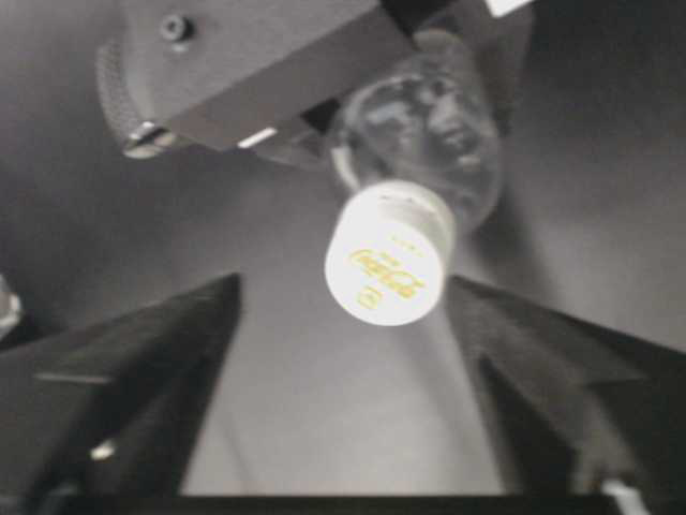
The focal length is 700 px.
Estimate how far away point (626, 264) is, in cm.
37.4
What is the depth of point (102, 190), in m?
0.412
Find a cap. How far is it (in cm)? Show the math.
Location: (391, 252)
Opposite edges: (370, 323), (410, 182)
Span in the image = √((410 - 370)² + (323 - 182)²) = 147 px
True span ≈ 3.8 cm
Distance from the camera = focal length × true span / span in the image = 700 × 3.8 / 147 = 18.1 cm
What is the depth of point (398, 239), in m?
0.167
